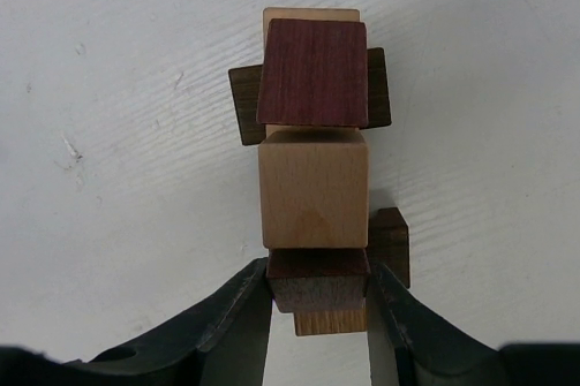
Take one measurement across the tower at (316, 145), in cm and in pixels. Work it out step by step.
True span ~ 12.1 cm
Edges: (298, 8), (342, 330)
Span in the image = sqrt((342 - 298)**2 + (330 - 8)**2) = 325 px
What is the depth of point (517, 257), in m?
0.23
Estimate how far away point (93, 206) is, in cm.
21.4
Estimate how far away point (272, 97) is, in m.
0.12
